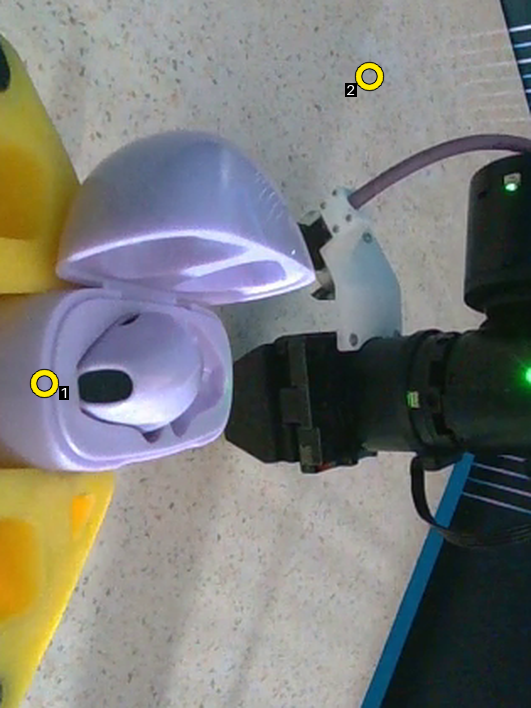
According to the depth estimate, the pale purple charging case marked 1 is 2.6 in from the camera.
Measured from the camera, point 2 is 18.6 in away.
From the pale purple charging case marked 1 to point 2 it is 18.3 in.
